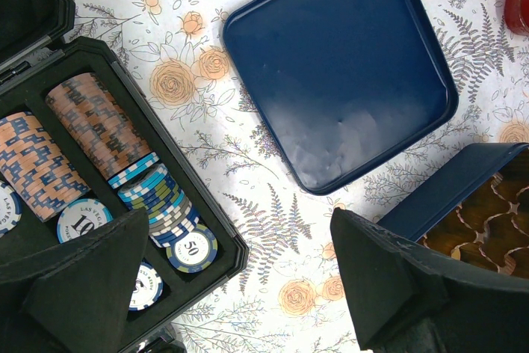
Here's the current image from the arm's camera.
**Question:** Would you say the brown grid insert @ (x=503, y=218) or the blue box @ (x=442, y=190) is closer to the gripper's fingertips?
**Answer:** blue box

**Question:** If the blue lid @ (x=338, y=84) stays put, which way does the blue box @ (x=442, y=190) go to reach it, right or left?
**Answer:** left

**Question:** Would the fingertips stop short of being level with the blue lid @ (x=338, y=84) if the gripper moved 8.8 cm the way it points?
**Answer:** yes

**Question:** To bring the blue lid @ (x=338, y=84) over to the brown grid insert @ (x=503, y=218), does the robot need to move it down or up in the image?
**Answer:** down

